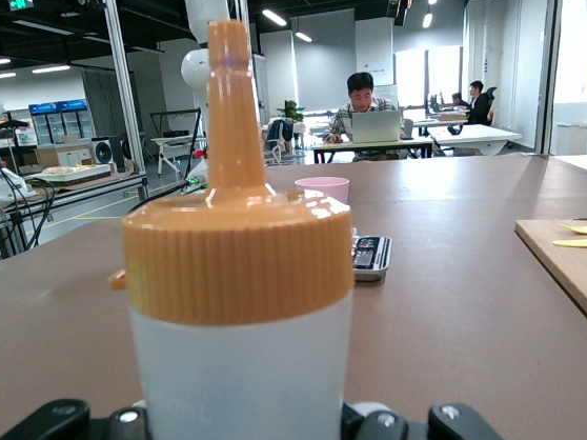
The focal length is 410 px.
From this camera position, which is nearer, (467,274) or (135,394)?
(135,394)

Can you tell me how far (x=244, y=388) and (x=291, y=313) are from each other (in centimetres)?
1.7

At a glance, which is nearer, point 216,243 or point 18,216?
point 216,243

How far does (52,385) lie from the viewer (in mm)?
353

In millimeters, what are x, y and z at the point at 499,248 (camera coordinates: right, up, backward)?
(309, -44, -604)

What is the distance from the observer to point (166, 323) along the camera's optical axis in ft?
0.246

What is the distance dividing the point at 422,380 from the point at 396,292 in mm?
171

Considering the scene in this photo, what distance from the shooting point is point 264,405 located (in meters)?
0.076

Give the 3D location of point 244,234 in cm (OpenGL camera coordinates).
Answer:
(-0.9, -0.3, -7.2)

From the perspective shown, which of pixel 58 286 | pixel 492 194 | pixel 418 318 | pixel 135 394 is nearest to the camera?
pixel 135 394

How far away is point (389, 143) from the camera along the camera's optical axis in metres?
2.678

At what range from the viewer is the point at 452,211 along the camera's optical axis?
2.747ft

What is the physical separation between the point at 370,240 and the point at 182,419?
0.563 metres

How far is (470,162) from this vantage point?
149.9 cm

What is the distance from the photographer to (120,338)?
425 mm

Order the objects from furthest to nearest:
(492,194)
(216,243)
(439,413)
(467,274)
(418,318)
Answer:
(492,194) → (467,274) → (418,318) → (439,413) → (216,243)

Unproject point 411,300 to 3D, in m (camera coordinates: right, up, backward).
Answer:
(0.136, -0.093, -0.463)

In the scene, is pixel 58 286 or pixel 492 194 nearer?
pixel 58 286

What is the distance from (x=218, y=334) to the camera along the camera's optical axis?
0.240 ft

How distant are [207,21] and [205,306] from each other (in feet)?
3.755

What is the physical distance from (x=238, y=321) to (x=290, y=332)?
0.034ft

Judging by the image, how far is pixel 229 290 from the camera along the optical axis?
0.072 meters

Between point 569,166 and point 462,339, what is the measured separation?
1172 millimetres
